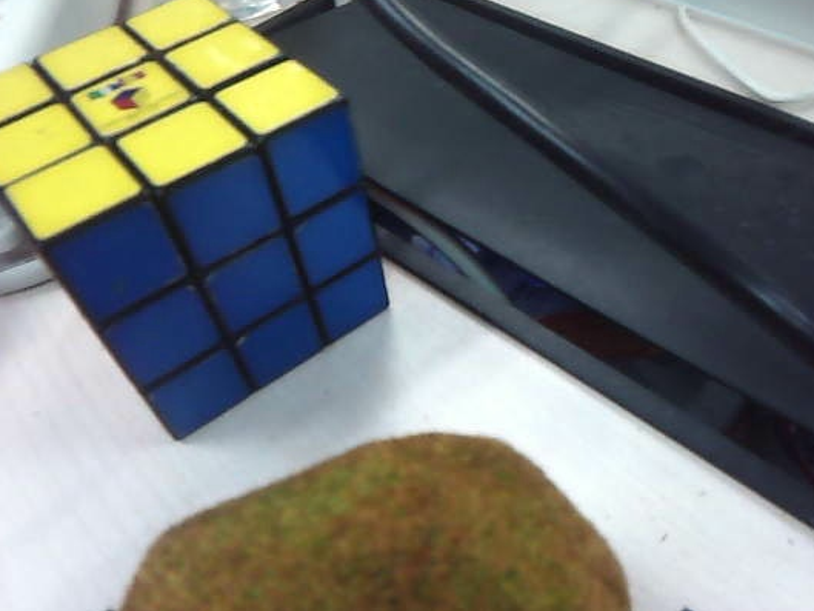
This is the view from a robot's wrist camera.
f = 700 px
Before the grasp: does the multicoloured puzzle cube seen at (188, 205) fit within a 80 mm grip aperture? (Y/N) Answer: Y.
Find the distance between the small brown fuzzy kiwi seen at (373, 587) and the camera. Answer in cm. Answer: Estimated at 7.8 cm.
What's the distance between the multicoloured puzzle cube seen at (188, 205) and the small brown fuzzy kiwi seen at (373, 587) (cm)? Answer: roughly 7.2 cm
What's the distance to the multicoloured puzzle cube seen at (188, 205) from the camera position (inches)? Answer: About 4.6 in from the camera.
